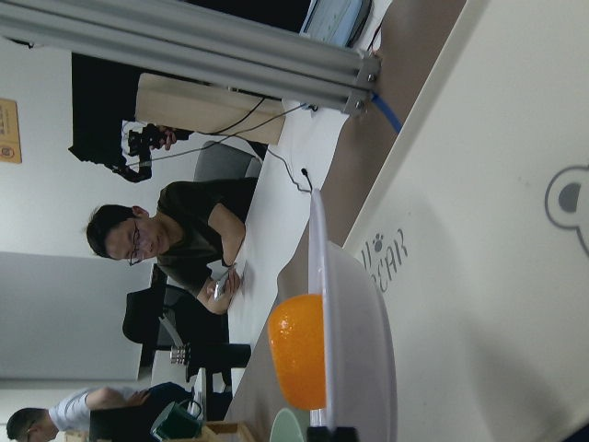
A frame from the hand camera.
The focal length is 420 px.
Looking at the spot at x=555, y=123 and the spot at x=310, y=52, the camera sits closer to the spot at x=555, y=123.
